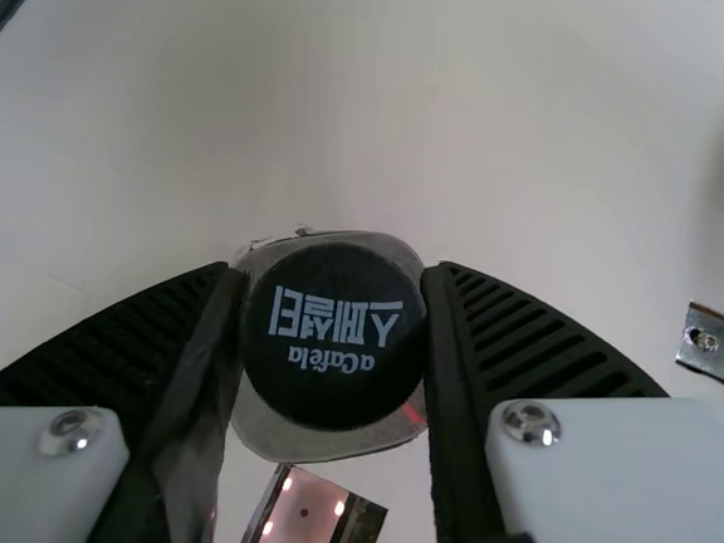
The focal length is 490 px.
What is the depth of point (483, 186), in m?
0.283
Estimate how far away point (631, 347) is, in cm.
27.2
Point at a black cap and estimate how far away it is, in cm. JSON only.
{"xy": [333, 338], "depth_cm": 10.1}
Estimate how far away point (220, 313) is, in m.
0.103
